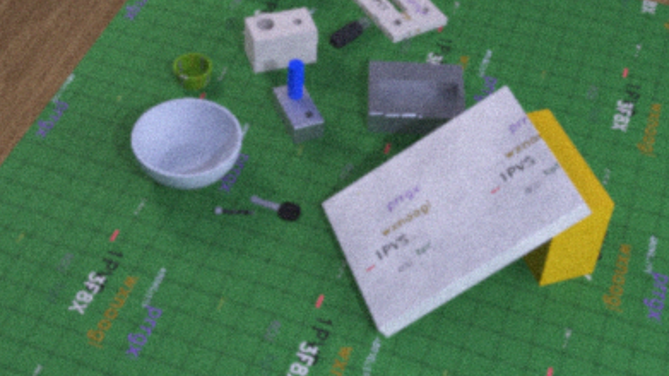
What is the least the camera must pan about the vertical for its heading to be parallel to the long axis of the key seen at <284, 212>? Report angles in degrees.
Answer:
71
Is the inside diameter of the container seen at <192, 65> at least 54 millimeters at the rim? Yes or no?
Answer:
No
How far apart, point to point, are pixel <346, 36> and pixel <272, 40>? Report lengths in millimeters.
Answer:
95
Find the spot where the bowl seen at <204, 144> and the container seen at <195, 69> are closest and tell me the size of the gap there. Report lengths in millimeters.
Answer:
61
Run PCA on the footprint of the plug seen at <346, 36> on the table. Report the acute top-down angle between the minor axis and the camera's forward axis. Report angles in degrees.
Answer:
47
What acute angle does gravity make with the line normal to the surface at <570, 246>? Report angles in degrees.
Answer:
90
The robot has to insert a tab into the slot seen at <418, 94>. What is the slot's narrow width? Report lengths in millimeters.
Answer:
41
